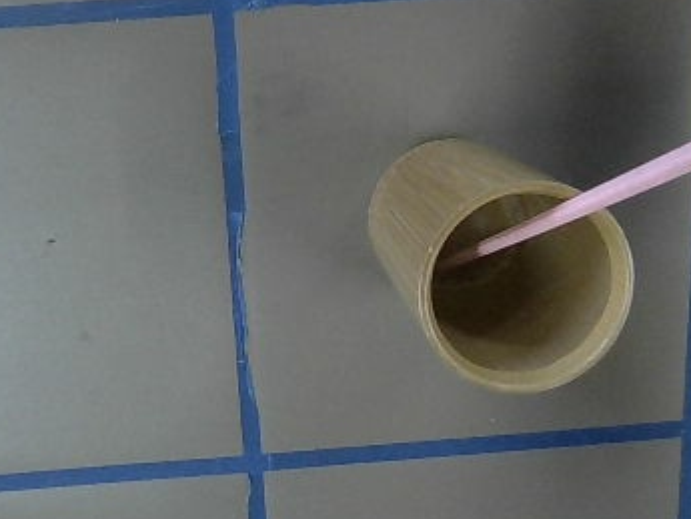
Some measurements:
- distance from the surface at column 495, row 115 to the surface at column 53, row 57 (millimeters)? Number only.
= 218
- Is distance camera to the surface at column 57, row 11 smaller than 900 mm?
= Yes.
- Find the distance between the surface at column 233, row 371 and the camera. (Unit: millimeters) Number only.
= 485
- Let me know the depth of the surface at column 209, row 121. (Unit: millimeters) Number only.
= 450
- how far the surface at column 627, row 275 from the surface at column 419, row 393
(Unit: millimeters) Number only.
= 171
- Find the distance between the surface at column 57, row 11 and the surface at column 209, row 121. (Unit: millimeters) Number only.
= 88
